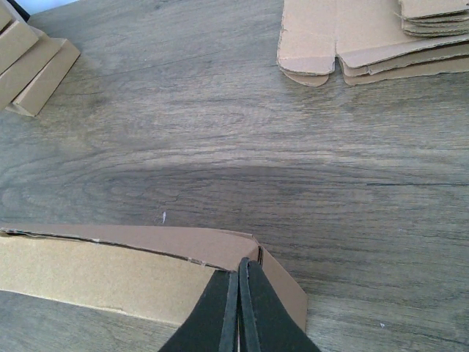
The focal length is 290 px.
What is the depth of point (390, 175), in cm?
22.7
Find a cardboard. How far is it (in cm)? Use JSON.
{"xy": [34, 95], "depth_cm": 44.3}
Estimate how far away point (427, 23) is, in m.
0.242
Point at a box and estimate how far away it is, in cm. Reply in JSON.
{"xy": [142, 271], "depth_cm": 11.5}
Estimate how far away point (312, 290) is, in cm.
21.2
